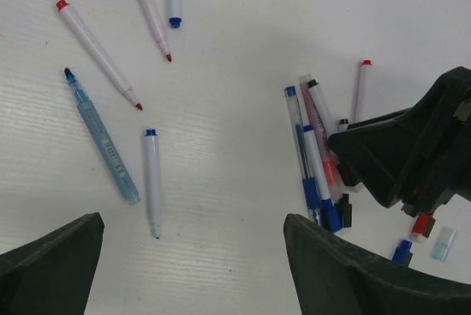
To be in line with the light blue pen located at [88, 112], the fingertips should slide 7.6 cm left.
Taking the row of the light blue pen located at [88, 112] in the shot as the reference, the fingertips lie below it.
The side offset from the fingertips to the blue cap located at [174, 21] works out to 1.8 cm left.
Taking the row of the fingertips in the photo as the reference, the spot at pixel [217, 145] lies above it.
